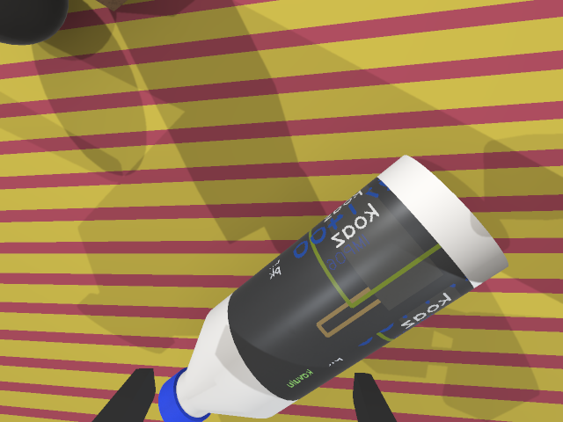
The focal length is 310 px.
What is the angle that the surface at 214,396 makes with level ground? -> approx. 28°
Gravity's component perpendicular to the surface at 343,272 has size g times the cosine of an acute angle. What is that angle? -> approx. 29°
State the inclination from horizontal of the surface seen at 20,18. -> approx. 76°
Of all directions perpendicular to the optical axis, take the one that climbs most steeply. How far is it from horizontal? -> approx. 15°
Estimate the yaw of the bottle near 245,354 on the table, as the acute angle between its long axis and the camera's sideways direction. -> approx. 42°
